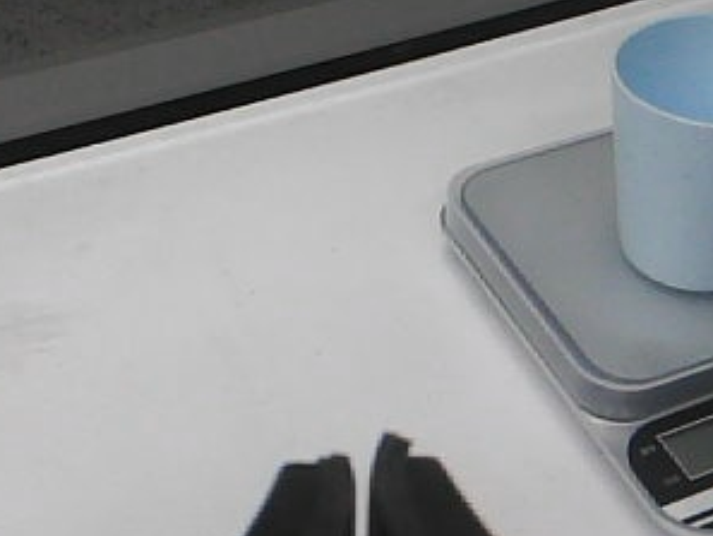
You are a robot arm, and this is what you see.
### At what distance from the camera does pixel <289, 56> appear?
roughly 0.638 m

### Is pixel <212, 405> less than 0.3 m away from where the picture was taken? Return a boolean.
false

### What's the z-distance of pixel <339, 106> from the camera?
roughly 0.629 m

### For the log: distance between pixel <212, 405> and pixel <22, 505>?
roughly 0.081 m

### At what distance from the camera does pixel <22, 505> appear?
roughly 0.436 m

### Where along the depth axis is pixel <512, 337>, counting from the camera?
roughly 0.487 m

